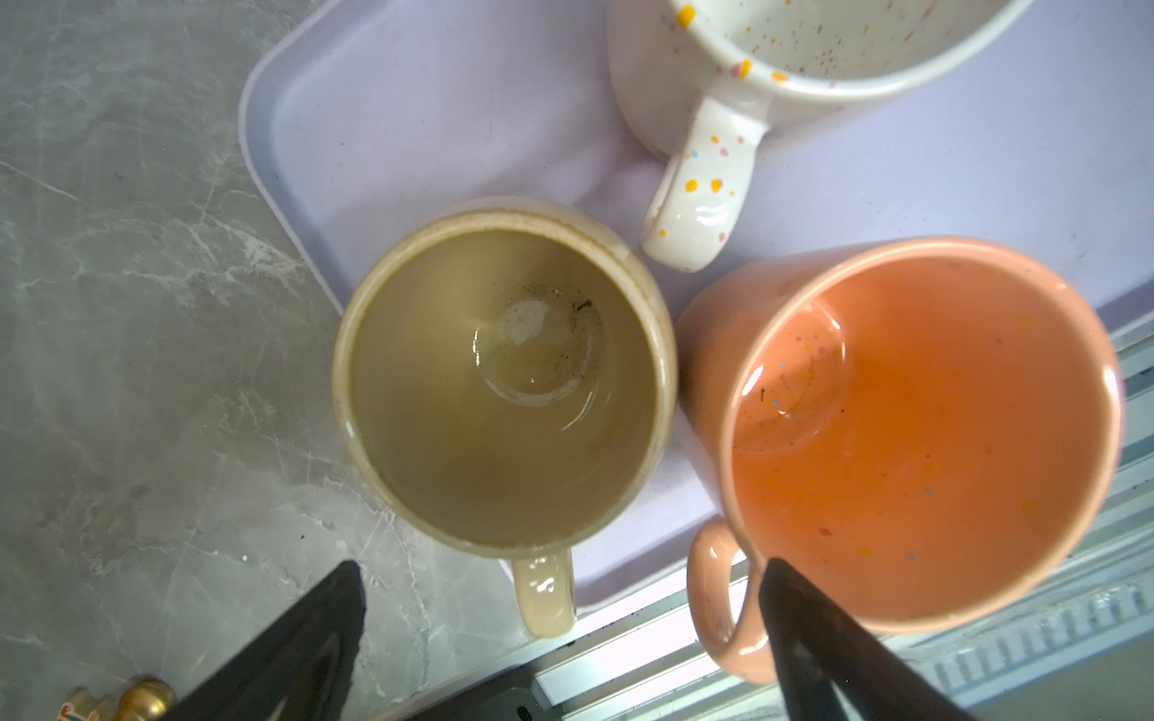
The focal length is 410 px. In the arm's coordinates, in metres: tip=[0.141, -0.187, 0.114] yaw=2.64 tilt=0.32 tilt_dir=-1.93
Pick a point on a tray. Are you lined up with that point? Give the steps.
Tray: pixel (410, 106)
Spot straight below the gripper: (562, 545)
Error right in the image ≈ -0.067 m
Error up in the image ≈ 0.138 m
Image right, in the arm's axes = (cos(yaw), sin(yaw)) = (cos(2.64), sin(2.64)) = (-0.877, 0.481)
Image up, in the arm's axes = (-sin(yaw), cos(yaw)) = (-0.481, -0.877)
Move = error right · image right + error up · image up = -0.067 · (-0.877, 0.481) + 0.138 · (-0.481, -0.877) = (-0.008, -0.153) m
Target = tip + move = (0.141, -0.187) + (-0.008, -0.153) = (0.133, -0.340) m
Distance to move = √((-0.008)² + (-0.153)²) = 0.153 m
Lined up (within 0.02 m)? 0.153 ≥ 0.02, so no
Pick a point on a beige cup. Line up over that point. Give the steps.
Beige cup: pixel (506, 362)
Spot straight below the gripper: (562, 545)
Error right in the image ≈ -0.028 m
Error up in the image ≈ 0.034 m
Image right, in the arm's axes = (cos(yaw), sin(yaw)) = (cos(2.64), sin(2.64)) = (-0.877, 0.481)
Image up, in the arm's axes = (-sin(yaw), cos(yaw)) = (-0.481, -0.877)
Move = error right · image right + error up · image up = -0.028 · (-0.877, 0.481) + 0.034 · (-0.481, -0.877) = (0.008, -0.043) m
Target = tip + move = (0.141, -0.187) + (0.008, -0.043) = (0.149, -0.230) m
Distance to move = √(0.008² + (-0.043)²) = 0.044 m
Lined up to begin with (within 0.02 m)? 0.044 ≥ 0.02, so no
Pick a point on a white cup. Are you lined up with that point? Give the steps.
White cup: pixel (727, 73)
Spot straight below the gripper: (562, 545)
Error right in the image ≈ 0.035 m
Error up in the image ≈ 0.106 m
Image right, in the arm's axes = (cos(yaw), sin(yaw)) = (cos(2.64), sin(2.64)) = (-0.877, 0.481)
Image up, in the arm's axes = (-sin(yaw), cos(yaw)) = (-0.481, -0.877)
Move = error right · image right + error up · image up = 0.035 · (-0.877, 0.481) + 0.106 · (-0.481, -0.877) = (-0.082, -0.076) m
Target = tip + move = (0.141, -0.187) + (-0.082, -0.076) = (0.059, -0.263) m
Distance to move = √((-0.082)² + (-0.076)²) = 0.112 m
Lined up (within 0.02 m)? 0.112 ≥ 0.02, so no
